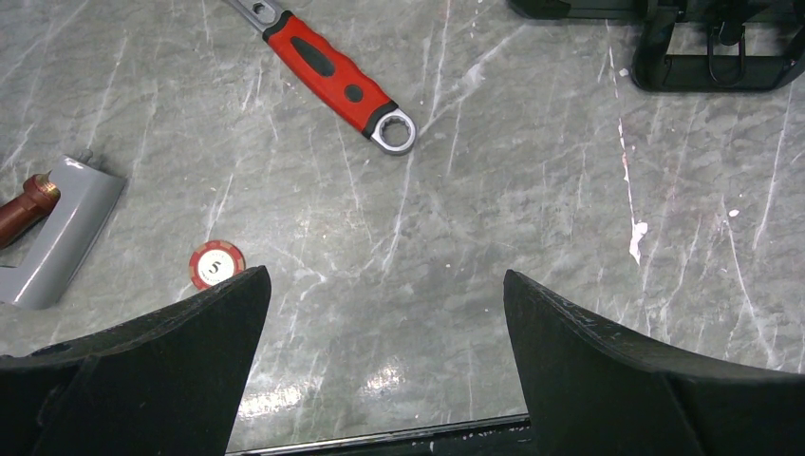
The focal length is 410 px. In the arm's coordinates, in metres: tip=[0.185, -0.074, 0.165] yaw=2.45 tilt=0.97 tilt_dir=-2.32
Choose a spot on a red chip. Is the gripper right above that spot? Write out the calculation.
Red chip: pixel (216, 258)
Where the gripper would land: (375, 269)
Error right in the picture ≈ -0.116 m
Error up in the picture ≈ 0.007 m
Picture right, in the arm's axes = (cos(yaw), sin(yaw)) = (cos(2.45), sin(2.45)) = (-0.770, 0.638)
Picture up, in the arm's axes = (-sin(yaw), cos(yaw)) = (-0.638, -0.770)
Move = error right * picture right + error up * picture up = -0.116 * (-0.770, 0.638) + 0.007 * (-0.638, -0.770) = (0.085, -0.079) m
New position = tip + move = (0.185, -0.074) + (0.085, -0.079) = (0.270, -0.153) m
Distance to move = sqrt(0.085^2 + (-0.079)^2) = 0.116 m
Lined up (within 0.02 m)? 0.116 >= 0.02, so no
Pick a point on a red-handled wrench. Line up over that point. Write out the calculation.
Red-handled wrench: pixel (323, 66)
Where the gripper would land: (375, 269)
Error right in the picture ≈ -0.040 m
Error up in the picture ≈ 0.146 m
Picture right, in the arm's axes = (cos(yaw), sin(yaw)) = (cos(2.45), sin(2.45)) = (-0.770, 0.638)
Picture up, in the arm's axes = (-sin(yaw), cos(yaw)) = (-0.638, -0.770)
Move = error right * picture right + error up * picture up = -0.040 * (-0.770, 0.638) + 0.146 * (-0.638, -0.770) = (-0.062, -0.138) m
New position = tip + move = (0.185, -0.074) + (-0.062, -0.138) = (0.123, -0.212) m
Distance to move = sqrt((-0.062)^2 + (-0.138)^2) = 0.151 m
Lined up already (within 0.02 m)? 0.151 >= 0.02, so no
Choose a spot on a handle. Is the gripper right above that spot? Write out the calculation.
Handle: pixel (31, 206)
Where the gripper would land: (375, 269)
Error right in the picture ≈ -0.234 m
Error up in the picture ≈ 0.041 m
Picture right, in the arm's axes = (cos(yaw), sin(yaw)) = (cos(2.45), sin(2.45)) = (-0.770, 0.638)
Picture up, in the arm's axes = (-sin(yaw), cos(yaw)) = (-0.638, -0.770)
Move = error right * picture right + error up * picture up = -0.234 * (-0.770, 0.638) + 0.041 * (-0.638, -0.770) = (0.154, -0.181) m
New position = tip + move = (0.185, -0.074) + (0.154, -0.181) = (0.339, -0.255) m
Distance to move = sqrt(0.154^2 + (-0.181)^2) = 0.238 m
Lined up (within 0.02 m)? 0.238 >= 0.02, so no
